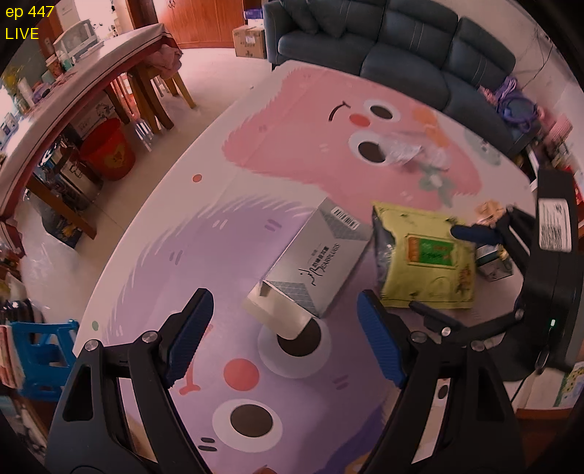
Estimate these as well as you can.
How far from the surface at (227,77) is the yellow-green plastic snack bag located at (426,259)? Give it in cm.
207.0 centimetres
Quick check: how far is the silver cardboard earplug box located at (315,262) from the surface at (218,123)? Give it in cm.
24.2 centimetres
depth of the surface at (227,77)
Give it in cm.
160.1 centimetres
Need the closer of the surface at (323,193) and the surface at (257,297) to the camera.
The surface at (257,297)
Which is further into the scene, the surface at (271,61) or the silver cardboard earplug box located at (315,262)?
The surface at (271,61)
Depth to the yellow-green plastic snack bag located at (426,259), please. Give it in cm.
19.0 centimetres
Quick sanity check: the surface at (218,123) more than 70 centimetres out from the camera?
No
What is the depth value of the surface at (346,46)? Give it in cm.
113.4 centimetres
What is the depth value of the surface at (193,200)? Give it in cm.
23.1 centimetres
